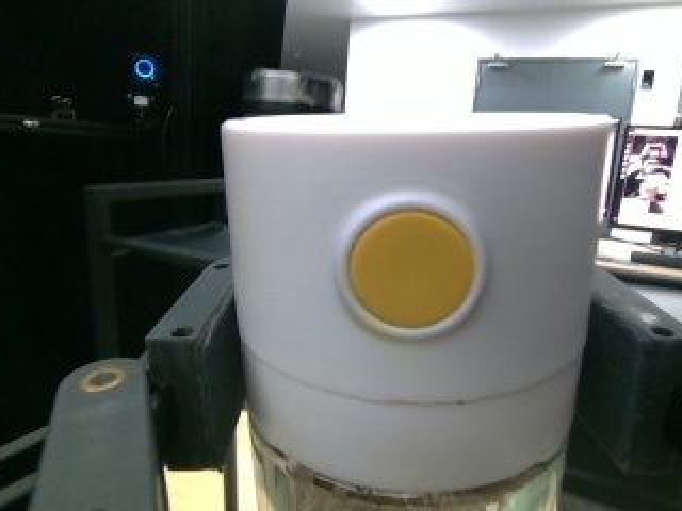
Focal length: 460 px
Of the spot at pixel (644, 86) and the spot at pixel (58, 360), the one nearer the lens is the spot at pixel (58, 360).
The camera sees the white lid @ (408, 307) at a depth of 6 cm.
Comparing how far the spot at pixel (288, 297) and the spot at pixel (565, 24) are from the camera, the nearer is the spot at pixel (288, 297).
Looking through the camera, the spot at pixel (327, 56) is about 371 cm away.
In camera coordinates, the spot at pixel (546, 103) has a depth of 313 cm.
The actual distance between the white lid @ (408, 307) and the spot at pixel (58, 360) is close to 162 cm.
The distance between the camera and the spot at pixel (550, 326) comes out to 6 cm.
The spot at pixel (288, 297) lies at a distance from the spot at pixel (546, 103) of about 355 cm.
